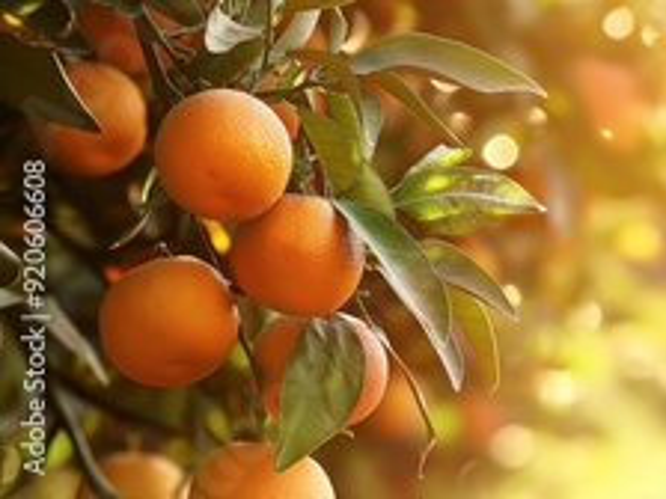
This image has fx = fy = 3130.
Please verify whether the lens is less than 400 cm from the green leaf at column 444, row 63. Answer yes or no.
Yes
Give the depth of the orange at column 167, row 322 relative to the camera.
162 cm
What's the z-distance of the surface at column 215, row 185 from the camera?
157 cm
